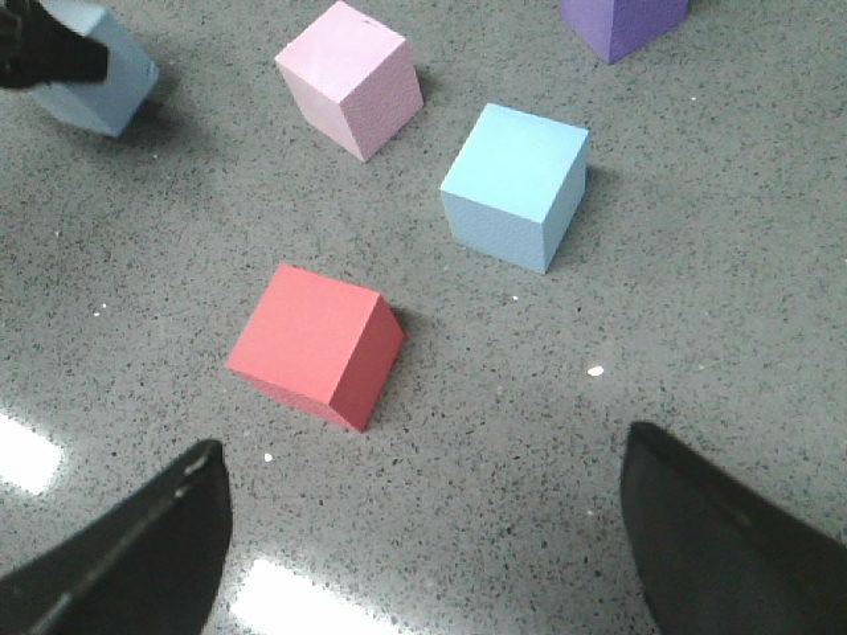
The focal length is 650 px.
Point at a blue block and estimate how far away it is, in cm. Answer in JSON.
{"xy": [512, 188], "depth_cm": 33.6}
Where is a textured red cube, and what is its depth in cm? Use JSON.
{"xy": [322, 338], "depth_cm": 32.1}
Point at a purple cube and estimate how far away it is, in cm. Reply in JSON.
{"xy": [613, 27], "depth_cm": 40.4}
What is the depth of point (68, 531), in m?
0.37
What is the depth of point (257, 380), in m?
0.32
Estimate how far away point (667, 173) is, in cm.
39.2
